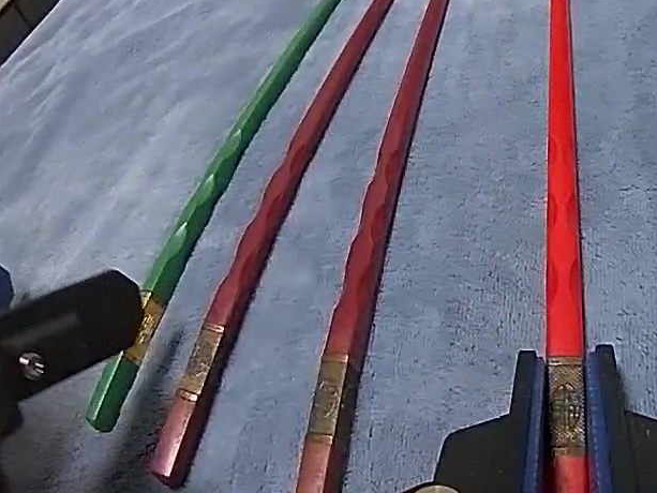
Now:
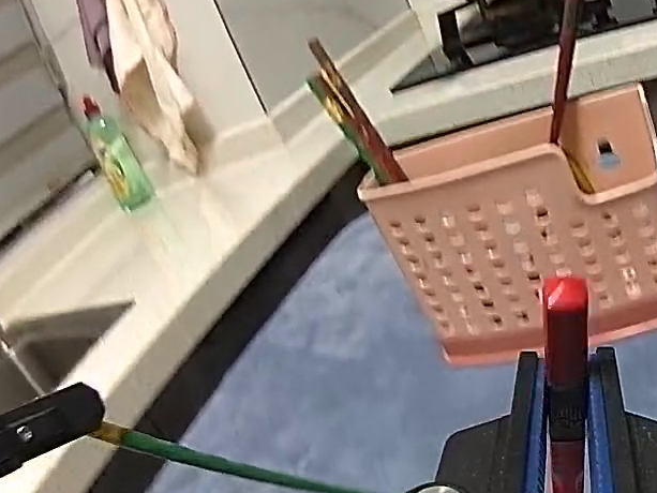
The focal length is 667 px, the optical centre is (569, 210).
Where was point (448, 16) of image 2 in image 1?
out of view
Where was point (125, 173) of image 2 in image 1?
out of view
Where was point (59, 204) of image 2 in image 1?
out of view
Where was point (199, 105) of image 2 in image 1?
out of view
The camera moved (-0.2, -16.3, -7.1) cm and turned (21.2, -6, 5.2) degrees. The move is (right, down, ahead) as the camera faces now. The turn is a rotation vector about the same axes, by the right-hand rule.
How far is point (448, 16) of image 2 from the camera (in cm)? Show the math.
In image 1: out of view, so can't triangulate
Depth by eye ≈ 104.8 cm
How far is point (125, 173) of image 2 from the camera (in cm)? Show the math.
In image 1: out of view, so can't triangulate
Depth by eye ≈ 98.5 cm
